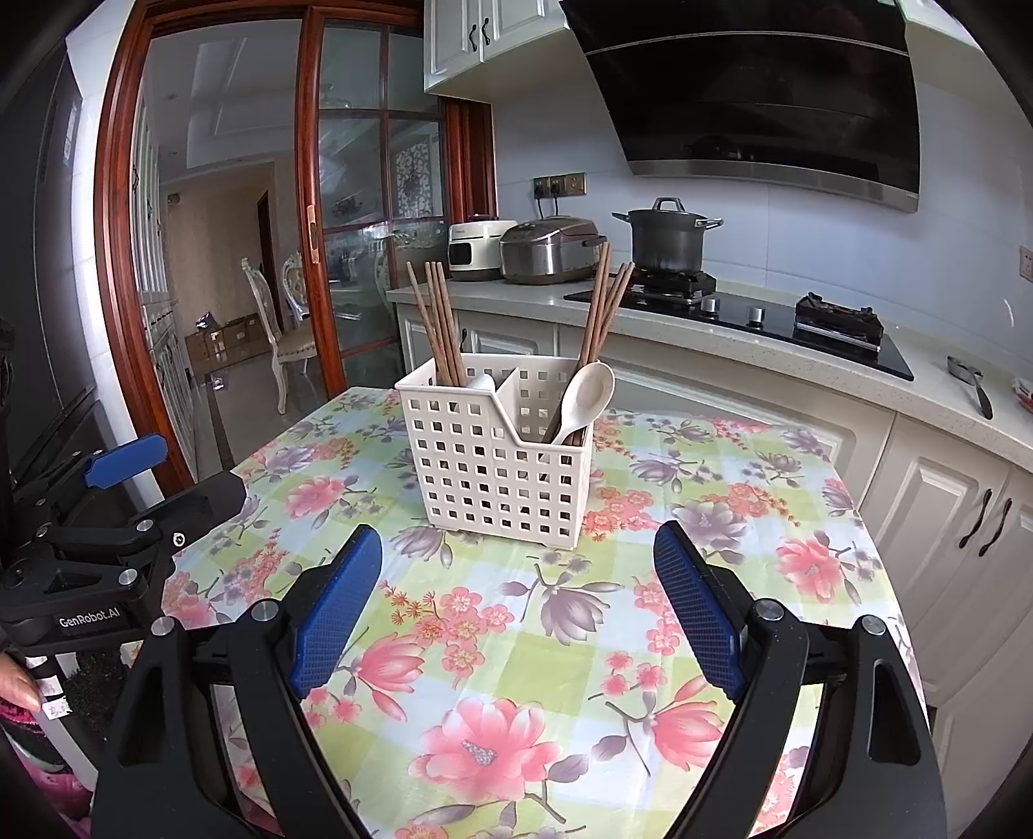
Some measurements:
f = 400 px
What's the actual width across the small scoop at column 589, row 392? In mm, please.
Looks like 33mm.
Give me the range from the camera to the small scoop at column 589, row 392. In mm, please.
Its depth is about 302mm.
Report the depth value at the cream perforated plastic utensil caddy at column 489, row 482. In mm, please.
320mm.
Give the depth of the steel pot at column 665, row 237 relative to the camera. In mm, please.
Roughly 837mm.
